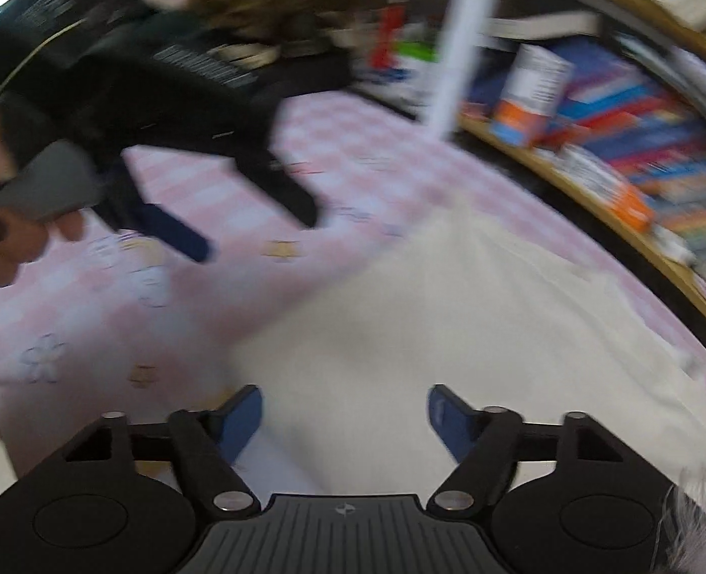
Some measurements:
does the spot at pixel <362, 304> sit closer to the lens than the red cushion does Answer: no red cushion in view
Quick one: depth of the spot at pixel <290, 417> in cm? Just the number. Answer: 22.1
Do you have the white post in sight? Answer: yes
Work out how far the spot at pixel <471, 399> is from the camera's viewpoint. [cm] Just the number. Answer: 25.3
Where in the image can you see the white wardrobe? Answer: not in this picture
